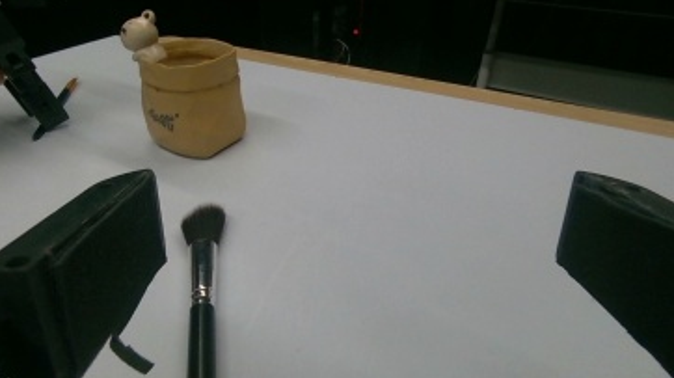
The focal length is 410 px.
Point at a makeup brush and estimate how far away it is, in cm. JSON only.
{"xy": [202, 304], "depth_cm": 19.3}
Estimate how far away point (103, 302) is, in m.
0.066
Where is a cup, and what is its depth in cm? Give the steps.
Pixel: (192, 99)
Endpoints: (142, 102), (240, 93)
Apparent size = sqrt((240 - 142)^2 + (102 - 93)^2) = 98 px
Actual size: about 7.7 cm
Depth = focal length * actual size / apparent size = 410 * 7.7 / 98 = 32.2 cm
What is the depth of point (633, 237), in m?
0.071
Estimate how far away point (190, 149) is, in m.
0.318
